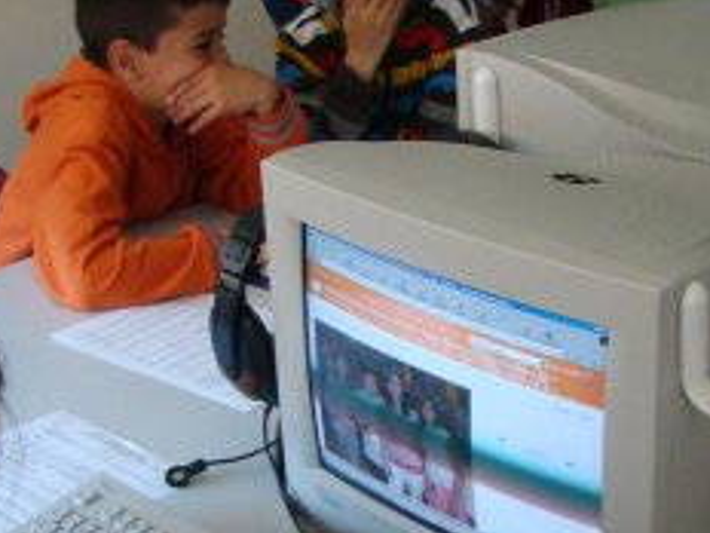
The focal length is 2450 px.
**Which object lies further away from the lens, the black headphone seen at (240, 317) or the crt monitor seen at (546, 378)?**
The black headphone is deeper.

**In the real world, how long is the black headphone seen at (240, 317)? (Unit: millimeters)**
167mm, roughly.

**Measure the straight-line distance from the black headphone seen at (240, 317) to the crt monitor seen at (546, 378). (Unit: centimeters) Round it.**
It's about 47cm.

